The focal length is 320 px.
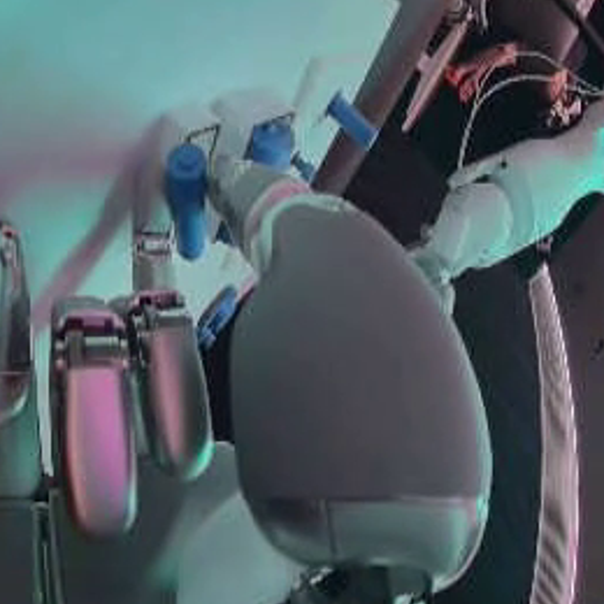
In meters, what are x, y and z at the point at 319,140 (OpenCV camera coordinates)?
(0.021, -0.122, 0.284)

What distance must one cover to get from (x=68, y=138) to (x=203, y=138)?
52mm

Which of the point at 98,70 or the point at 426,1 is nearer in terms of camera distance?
the point at 98,70

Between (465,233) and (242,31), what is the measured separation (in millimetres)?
360

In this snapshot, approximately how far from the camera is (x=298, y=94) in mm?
185

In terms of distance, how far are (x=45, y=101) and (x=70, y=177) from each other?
0.088ft

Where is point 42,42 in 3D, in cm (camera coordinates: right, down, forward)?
(-5.8, -5.0, 4.5)

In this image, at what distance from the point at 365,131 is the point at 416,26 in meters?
0.30

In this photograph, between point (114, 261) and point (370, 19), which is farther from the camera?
point (370, 19)

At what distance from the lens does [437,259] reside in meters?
0.40

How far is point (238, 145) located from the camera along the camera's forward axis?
0.411 ft

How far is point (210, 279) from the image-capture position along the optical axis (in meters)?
0.28

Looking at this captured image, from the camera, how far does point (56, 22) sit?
0.04m

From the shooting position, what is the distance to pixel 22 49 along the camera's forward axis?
4.1cm

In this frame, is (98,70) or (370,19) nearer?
(98,70)

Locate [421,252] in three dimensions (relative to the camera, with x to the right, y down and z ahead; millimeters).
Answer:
(163, -50, 416)

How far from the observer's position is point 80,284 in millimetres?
113

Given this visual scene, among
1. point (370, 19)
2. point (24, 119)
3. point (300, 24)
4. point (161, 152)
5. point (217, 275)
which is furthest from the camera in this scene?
point (217, 275)

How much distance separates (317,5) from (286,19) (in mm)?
28

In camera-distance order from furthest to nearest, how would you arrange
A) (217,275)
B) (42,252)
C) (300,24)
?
(217,275) > (300,24) > (42,252)

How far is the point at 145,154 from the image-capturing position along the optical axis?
10.4 cm

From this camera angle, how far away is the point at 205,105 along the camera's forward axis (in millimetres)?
117
